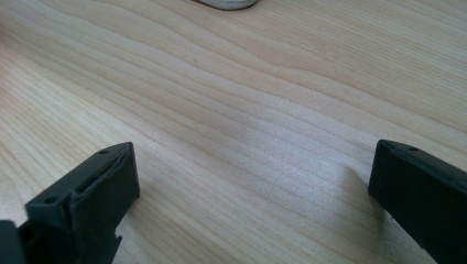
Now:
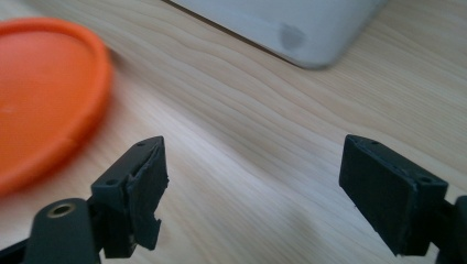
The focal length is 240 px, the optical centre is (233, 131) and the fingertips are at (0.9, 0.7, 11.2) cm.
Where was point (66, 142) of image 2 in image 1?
out of view
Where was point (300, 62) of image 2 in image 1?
[219, 3]
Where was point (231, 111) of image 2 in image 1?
[132, 68]
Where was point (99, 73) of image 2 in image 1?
out of view
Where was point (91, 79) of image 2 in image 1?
out of view
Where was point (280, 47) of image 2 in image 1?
out of view
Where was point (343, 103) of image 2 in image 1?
[269, 45]
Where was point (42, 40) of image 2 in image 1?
out of view
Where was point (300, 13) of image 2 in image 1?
out of view
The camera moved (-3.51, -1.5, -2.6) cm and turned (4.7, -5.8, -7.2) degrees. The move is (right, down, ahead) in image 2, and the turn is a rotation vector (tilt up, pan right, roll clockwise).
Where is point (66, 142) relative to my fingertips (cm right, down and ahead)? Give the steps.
Match in image 1: out of view, so can't triangulate
Depth ≈ 12.6 cm
Right of the camera = (x - centre x) · depth / focal length = (66 - 233) · 12.6 / 240 = -8.8 cm
Down from the camera = (y - centre y) · depth / focal length = (142 - 131) · 12.6 / 240 = 0.6 cm
From the fingertips = (right, down, depth) - fingertips = (-8.8, 0.6, 12.6) - (0.9, 0.7, 11.2) = (-9.7, -0.1, 1.4) cm
If I closed now, would that point be between the fingertips? no
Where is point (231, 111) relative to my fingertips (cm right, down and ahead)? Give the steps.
Match in image 1: (132, 68)
Lens distortion: small
With the camera's turn undone = (132, 68) rotated by (-4.7, 5.8, 7.2) degrees = (168, 80)
Shift in x = 168 - 231 = -63 px
Pixels from centre = 168 - 233 = -65 px
Depth = (focal length · move right - pixels from centre · move ahead) / shift = (240 · (-3.51) - (-65) · (-2.6)) / (-63) = (-842.4 - 169) / (-63) = -1011.4 / (-63) = 16.1 cm
Right of the camera = (x - centre x) · depth / focal length = (231 - 233) · 16.1 / 240 = -0.1 cm
Down from the camera = (y - centre y) · depth / focal length = (111 - 131) · 16.1 / 240 = -1.3 cm
From the fingertips = (right, down, depth) - fingertips = (-0.1, -1.3, 16.1) - (0.9, 0.7, 11.2) = (-1.0, -2.0, 4.9) cm
If I closed now, would that point be between the fingertips? no
